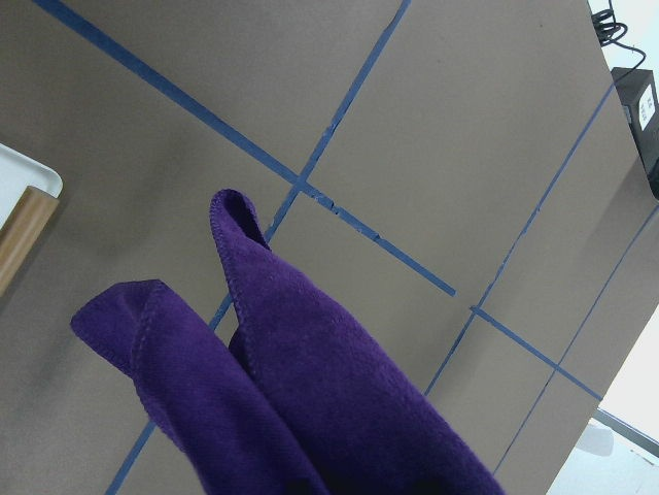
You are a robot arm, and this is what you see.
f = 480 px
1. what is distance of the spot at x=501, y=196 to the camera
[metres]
0.652
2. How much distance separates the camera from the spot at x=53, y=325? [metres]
0.356
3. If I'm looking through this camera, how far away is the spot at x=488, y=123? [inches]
22.8
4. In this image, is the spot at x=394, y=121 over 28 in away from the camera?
No
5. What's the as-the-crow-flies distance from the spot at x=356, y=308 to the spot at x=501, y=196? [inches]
10.5
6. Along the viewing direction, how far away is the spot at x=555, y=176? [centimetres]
71.8
